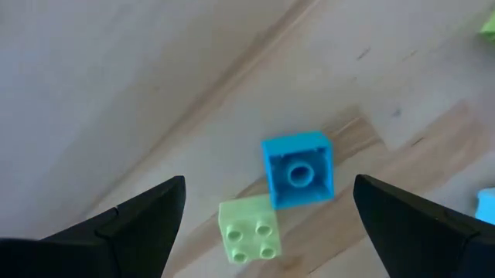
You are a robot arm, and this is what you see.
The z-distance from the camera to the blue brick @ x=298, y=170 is 5 in.
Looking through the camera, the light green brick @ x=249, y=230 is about 5 in away.
